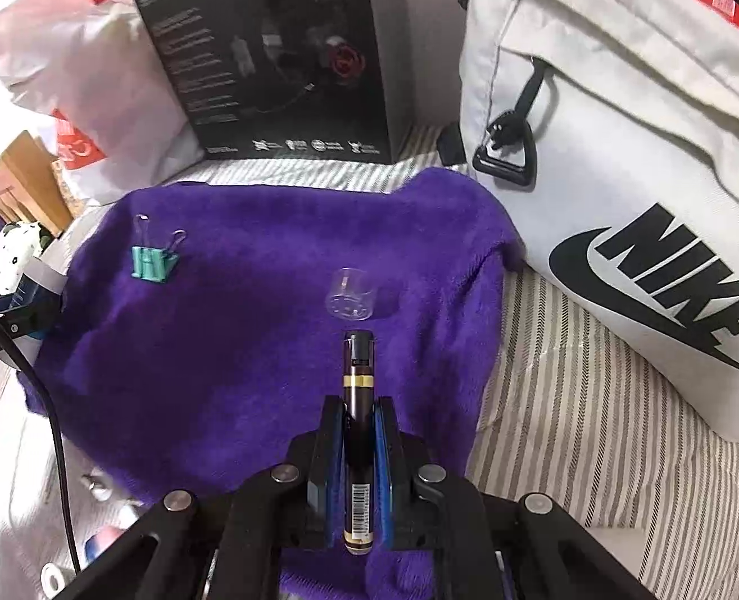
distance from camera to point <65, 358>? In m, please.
About 0.209 m.
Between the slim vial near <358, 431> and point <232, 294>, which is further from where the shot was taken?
Point <232, 294>.
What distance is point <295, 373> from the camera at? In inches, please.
About 7.2 in.
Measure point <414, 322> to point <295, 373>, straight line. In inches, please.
About 2.8 in.
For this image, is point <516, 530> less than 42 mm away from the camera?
No.
